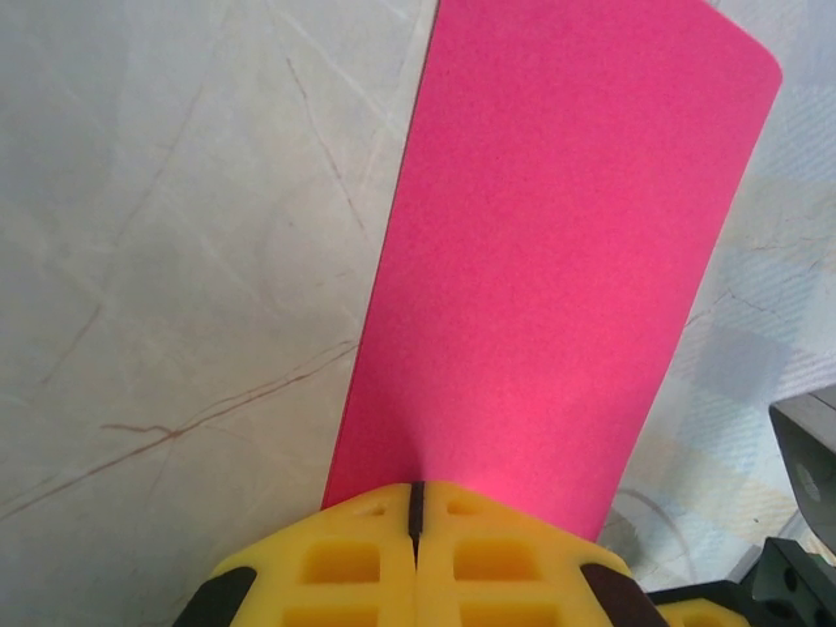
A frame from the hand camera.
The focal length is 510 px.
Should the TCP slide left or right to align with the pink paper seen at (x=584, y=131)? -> right
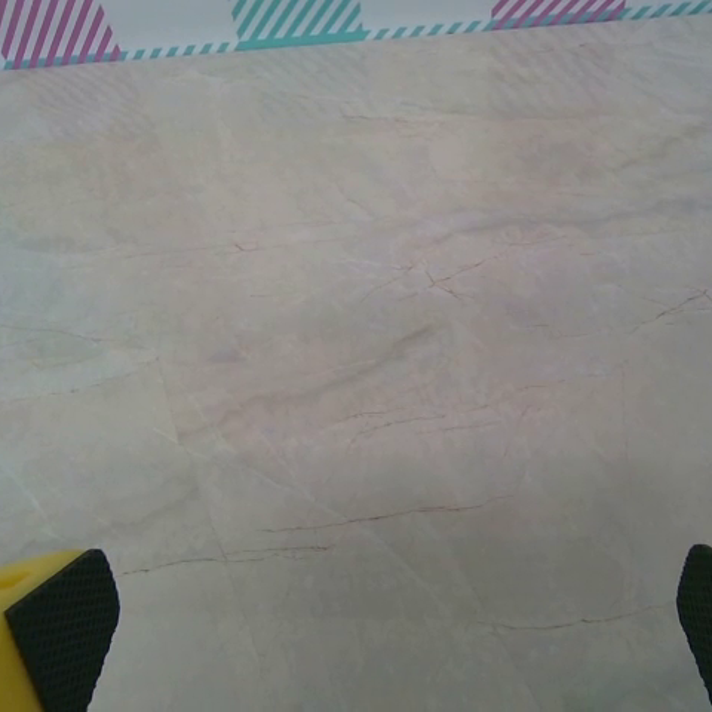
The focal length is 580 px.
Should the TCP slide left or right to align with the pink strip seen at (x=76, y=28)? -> left
